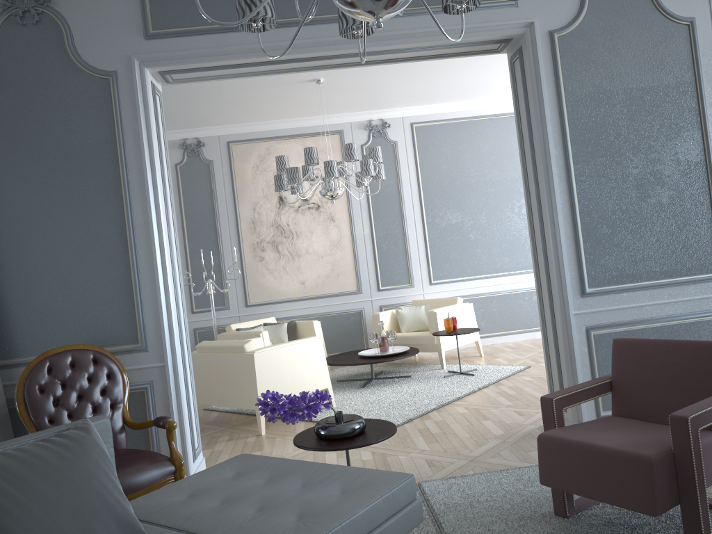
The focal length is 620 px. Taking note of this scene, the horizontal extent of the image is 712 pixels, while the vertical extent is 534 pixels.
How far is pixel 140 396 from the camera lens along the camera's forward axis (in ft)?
10.3

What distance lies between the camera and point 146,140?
3.17 metres

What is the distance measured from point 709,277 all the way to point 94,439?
3110 mm

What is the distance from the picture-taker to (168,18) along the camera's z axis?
3.19 metres

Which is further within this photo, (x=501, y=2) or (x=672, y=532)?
(x=501, y=2)

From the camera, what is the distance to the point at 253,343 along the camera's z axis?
430cm

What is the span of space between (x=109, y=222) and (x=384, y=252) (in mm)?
4070

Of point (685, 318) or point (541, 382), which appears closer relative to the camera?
point (685, 318)

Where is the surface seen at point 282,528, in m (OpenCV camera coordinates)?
(-0.20, 0.73, 1.66)

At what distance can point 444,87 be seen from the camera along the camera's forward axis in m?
6.24

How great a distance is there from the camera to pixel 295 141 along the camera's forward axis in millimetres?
6857

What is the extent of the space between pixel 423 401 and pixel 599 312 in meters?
1.63

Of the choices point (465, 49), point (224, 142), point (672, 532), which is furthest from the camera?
point (224, 142)

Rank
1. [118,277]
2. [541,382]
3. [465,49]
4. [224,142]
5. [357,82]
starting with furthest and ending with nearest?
1. [224,142]
2. [357,82]
3. [541,382]
4. [465,49]
5. [118,277]

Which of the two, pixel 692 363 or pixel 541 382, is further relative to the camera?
pixel 541 382

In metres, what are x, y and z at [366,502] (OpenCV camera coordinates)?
(0.03, 0.70, 1.76)

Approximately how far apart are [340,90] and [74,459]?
481 cm

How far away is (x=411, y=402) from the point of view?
4.48 metres

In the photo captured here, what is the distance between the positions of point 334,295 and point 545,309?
11.8ft

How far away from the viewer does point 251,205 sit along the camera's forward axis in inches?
268

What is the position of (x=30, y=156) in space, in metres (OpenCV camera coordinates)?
(-1.65, -0.50, 3.12)

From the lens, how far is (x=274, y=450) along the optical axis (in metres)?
3.71

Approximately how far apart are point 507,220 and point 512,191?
33 centimetres
